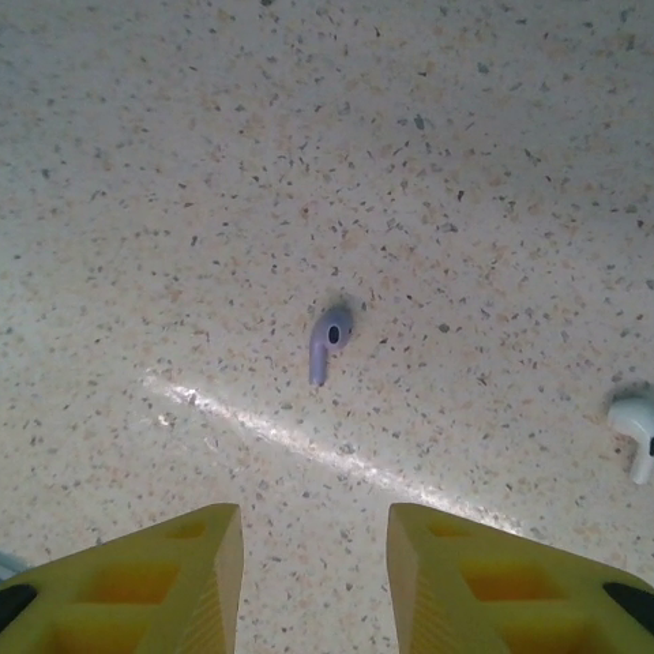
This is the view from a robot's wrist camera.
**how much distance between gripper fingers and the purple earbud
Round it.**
The gap is 11 centimetres.

